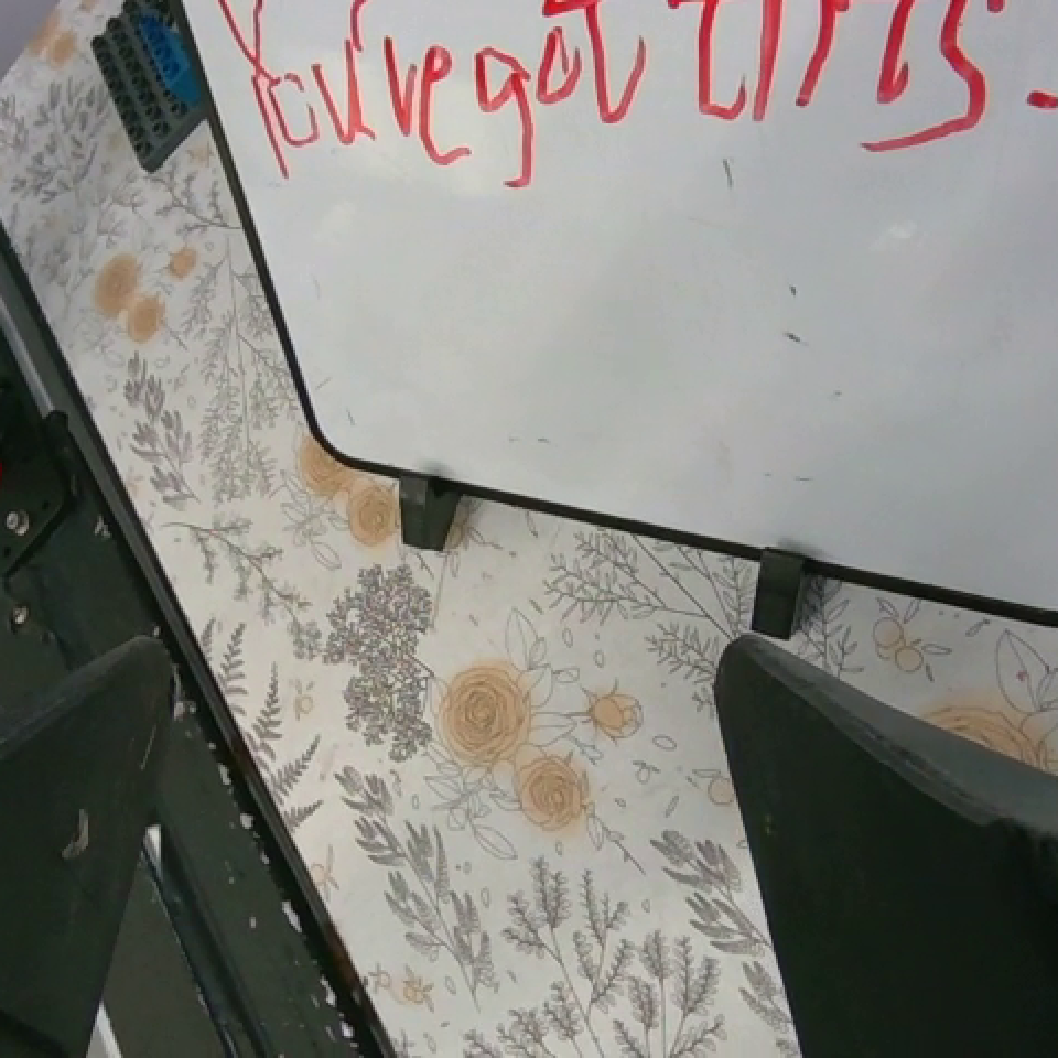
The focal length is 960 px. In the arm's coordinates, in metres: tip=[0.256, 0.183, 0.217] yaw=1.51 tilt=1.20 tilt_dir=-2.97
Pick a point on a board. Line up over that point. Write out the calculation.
Board: pixel (752, 274)
Spot straight below the gripper: (767, 733)
Offset right in the picture ≈ 0.030 m
Offset up in the picture ≈ 0.115 m
Picture right, in the arm's axes = (cos(yaw), sin(yaw)) = (cos(1.51), sin(1.51)) = (0.061, 0.998)
Picture up, in the arm's axes = (-sin(yaw), cos(yaw)) = (-0.998, 0.061)
Move = offset right * picture right + offset up * picture up = 0.030 * (0.061, 0.998) + 0.115 * (-0.998, 0.061) = (-0.113, 0.037) m
New position = tip + move = (0.256, 0.183) + (-0.113, 0.037) = (0.143, 0.220) m
Length of the move = sqrt((-0.113)^2 + 0.037^2) = 0.119 m
Lined up before moving (within 0.02 m)? 0.119 >= 0.02, so no
